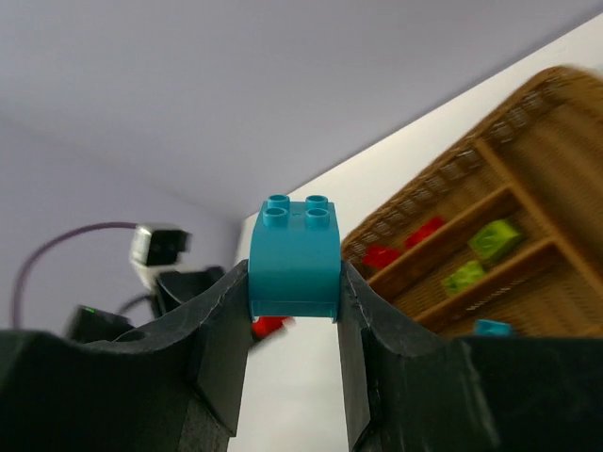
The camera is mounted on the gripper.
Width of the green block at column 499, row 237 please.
~5.0 centimeters
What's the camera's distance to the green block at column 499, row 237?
~42.6 centimeters
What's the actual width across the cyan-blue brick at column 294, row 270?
~3.2 centimeters
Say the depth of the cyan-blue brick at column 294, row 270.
~12.8 centimeters
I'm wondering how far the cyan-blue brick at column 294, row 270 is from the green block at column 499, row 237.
~37.4 centimeters
